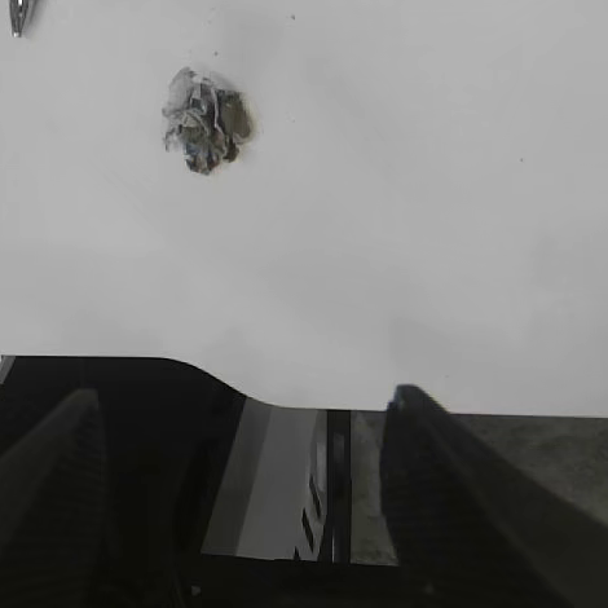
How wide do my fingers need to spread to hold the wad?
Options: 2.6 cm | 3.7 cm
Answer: 3.7 cm
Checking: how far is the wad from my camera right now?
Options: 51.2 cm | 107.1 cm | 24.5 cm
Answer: 24.5 cm
